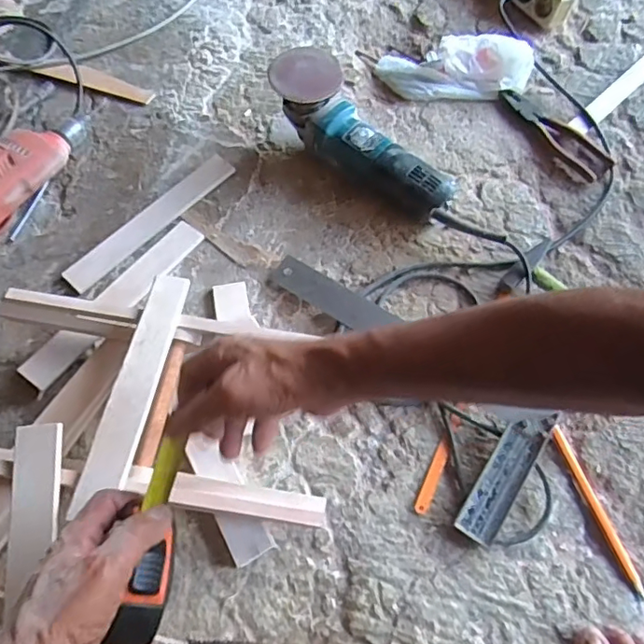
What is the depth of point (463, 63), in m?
0.785
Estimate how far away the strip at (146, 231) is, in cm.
68.9
